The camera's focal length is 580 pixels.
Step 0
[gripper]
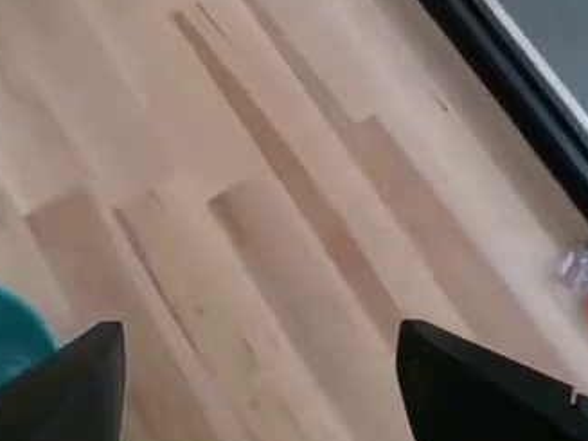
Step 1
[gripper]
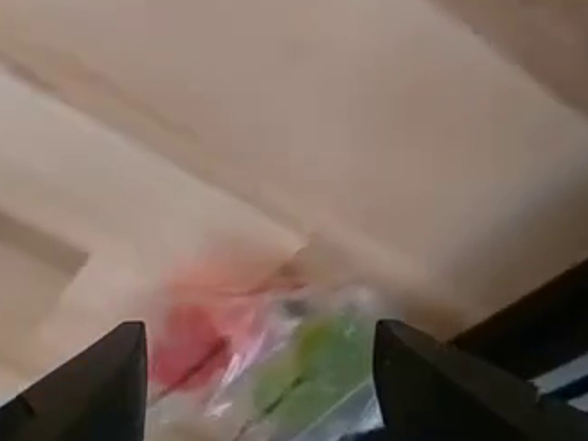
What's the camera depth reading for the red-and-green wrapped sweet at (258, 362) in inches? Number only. 6.2
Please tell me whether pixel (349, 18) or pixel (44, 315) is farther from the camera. pixel (44, 315)
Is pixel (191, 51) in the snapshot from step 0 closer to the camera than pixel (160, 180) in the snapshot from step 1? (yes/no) No.
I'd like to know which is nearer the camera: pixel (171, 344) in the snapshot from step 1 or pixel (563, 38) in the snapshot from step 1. pixel (563, 38) in the snapshot from step 1
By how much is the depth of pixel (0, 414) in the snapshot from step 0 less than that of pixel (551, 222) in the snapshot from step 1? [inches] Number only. 2.5
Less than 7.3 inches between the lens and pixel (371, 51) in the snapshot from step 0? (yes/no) No.
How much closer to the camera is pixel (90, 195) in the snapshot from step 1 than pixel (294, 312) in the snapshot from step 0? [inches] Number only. 7.6
